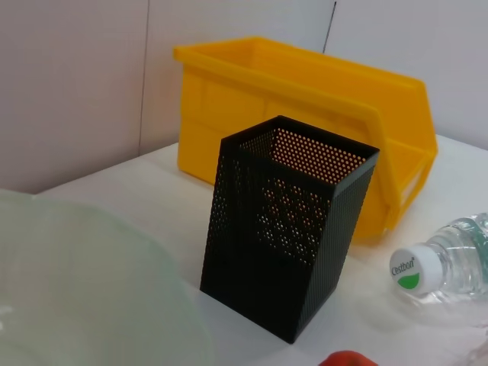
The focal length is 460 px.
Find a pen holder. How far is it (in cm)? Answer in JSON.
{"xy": [286, 229], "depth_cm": 25.3}
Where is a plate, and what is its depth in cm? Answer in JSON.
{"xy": [77, 298], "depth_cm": 25.4}
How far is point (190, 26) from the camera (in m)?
0.474
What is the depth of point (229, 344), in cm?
27.0
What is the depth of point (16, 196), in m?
0.266
